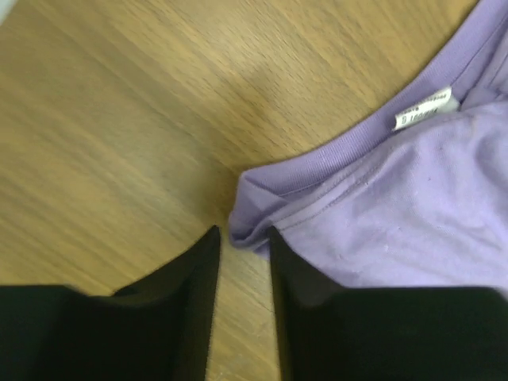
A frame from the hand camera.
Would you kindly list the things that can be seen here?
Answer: There is a purple garment with a small white tag, a brown wood-grain surface, and two dark gripper fingers.
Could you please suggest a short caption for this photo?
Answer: Gripper reaching for a garment
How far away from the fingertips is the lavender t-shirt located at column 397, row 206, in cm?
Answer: Estimated at 8 centimeters.
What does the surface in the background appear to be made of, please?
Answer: Wood or a wood-look material
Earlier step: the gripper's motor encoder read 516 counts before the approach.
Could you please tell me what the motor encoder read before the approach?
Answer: 516 counts
